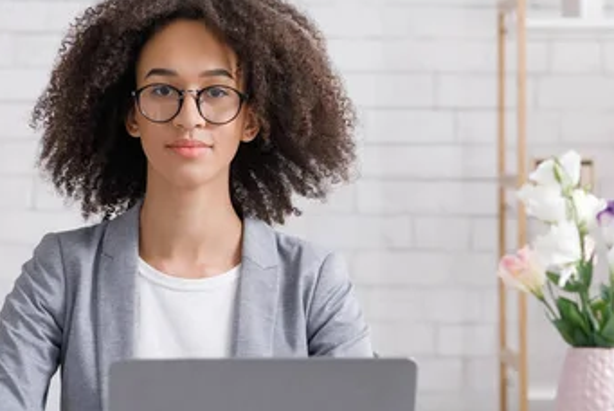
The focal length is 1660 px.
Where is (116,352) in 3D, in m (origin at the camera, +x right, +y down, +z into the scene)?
(-0.26, 0.20, 2.27)

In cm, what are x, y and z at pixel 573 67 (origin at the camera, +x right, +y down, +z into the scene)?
(63, -33, 397)

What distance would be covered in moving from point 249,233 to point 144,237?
149 millimetres

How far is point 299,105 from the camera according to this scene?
236 cm

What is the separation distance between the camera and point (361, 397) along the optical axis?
165 centimetres

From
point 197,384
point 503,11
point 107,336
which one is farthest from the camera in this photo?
point 503,11

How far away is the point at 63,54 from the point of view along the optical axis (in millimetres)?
2468

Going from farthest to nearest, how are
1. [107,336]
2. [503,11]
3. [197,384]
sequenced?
[503,11], [107,336], [197,384]

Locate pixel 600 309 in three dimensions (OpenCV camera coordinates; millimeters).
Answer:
(309, 109, 1768)

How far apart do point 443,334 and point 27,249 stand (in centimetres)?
100

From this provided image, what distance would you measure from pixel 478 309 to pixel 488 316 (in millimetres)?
31

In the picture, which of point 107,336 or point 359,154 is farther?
point 359,154

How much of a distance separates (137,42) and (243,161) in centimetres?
25

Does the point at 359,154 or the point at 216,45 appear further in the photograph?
the point at 359,154

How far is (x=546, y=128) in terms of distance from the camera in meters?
3.97

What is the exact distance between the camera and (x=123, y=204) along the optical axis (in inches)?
97.4

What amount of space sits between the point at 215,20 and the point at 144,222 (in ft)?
1.00

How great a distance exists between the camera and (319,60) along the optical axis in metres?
2.41

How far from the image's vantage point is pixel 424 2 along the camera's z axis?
3.94 meters

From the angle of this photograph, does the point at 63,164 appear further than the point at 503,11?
No

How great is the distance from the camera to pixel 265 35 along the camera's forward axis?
2.31 meters

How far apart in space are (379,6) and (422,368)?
2.82ft

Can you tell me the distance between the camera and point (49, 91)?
8.00ft
